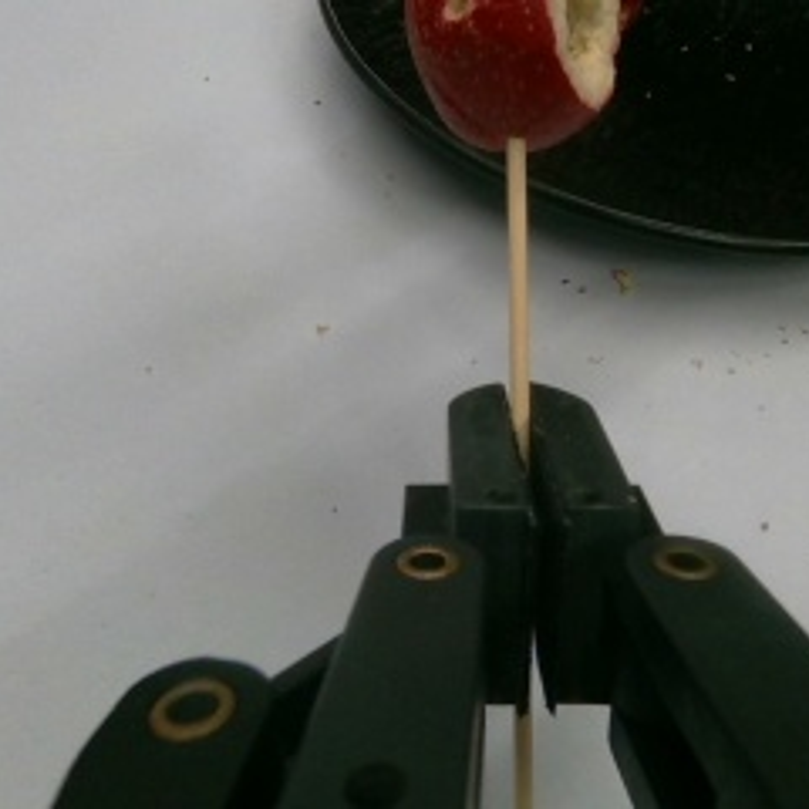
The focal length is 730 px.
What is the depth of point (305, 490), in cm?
14.1
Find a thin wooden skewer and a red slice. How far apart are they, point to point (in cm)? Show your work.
Thin wooden skewer: at (520, 776), depth ≈ 8.9 cm
Red slice: at (514, 58), depth ≈ 8.7 cm
Gap in the image plane ≈ 8.7 cm
Depth gap = 8.9 − 8.7 = 0.2 cm
Distance = √(gap in the image plane² + depth gap²) = √(8.7² + 0.2²) = 8.7 cm
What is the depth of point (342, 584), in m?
0.132
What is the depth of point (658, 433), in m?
0.153
